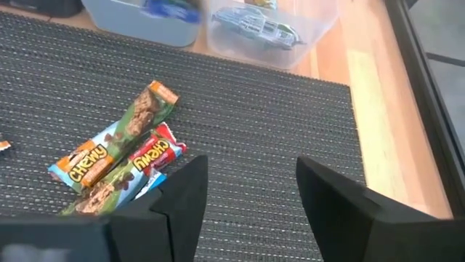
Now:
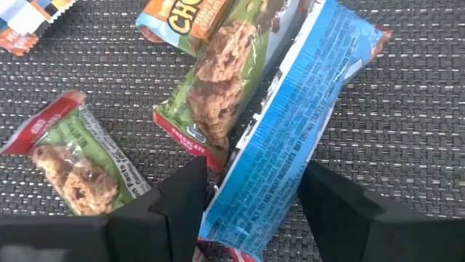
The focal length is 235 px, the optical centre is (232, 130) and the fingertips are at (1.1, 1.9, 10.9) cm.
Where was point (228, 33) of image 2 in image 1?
[100, 187]
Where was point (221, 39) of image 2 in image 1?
[96, 189]
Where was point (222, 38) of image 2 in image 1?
[96, 188]
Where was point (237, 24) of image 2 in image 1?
[106, 183]
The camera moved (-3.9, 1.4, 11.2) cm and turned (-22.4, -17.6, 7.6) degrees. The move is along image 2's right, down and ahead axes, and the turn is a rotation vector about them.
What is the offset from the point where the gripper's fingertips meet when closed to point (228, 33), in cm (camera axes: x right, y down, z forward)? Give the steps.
Match in image 1: (100, 187)
Lens distortion: small
With the camera's turn undone = (100, 187) rotated by (22.4, 17.6, -7.6) degrees = (187, 103)
Shift in y = 103 − 33 = 70 px
Pixels from centre = 103 − 130 = -27 px
Depth = (focal length × move down − pixels from centre × move ahead) ÷ shift = (235 × 1.4 − (-27) × 11.2) ÷ 70 = (329 − (-302.4)) ÷ 70 = 631.4 ÷ 70 = 9.0 cm
Right of the camera = (x − centre x) × depth ÷ focal length = (228 − 232) × 9.0 ÷ 235 = -0.2 cm
Down from the camera = (y − centre y) × depth ÷ focal length = (33 − 130) × 9.0 ÷ 235 = -3.7 cm
Offset = (right, down, depth) − fingertips = (-0.2, -3.7, 9.0) − (1.1, 1.9, 10.9) = (-1.3, -5.6, -1.9) cm
Between the fingers? no
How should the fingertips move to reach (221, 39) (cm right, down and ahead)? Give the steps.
Match in image 1: (96, 189)
Lens distortion: small
With the camera's turn undone = (96, 189) rotated by (22.4, 17.6, -7.6) degrees = (185, 105)
Shift in y = 105 − 39 = 66 px
Pixels from centre = 105 − 130 = -25 px
Depth = (focal length × move down − pixels from centre × move ahead) ÷ shift = (235 × 1.4 − (-25) × 11.2) ÷ 66 = (329 − (-280)) ÷ 66 = 609 ÷ 66 = 9.2 cm
Right of the camera = (x − centre x) × depth ÷ focal length = (221 − 232) × 9.2 ÷ 235 = -0.4 cm
Down from the camera = (y − centre y) × depth ÷ focal length = (39 − 130) × 9.2 ÷ 235 = -3.6 cm
Offset = (right, down, depth) − fingertips = (-0.4, -3.6, 9.2) − (1.1, 1.9, 10.9) = (-1.5, -5.5, -1.7) cm
Between the fingers? no
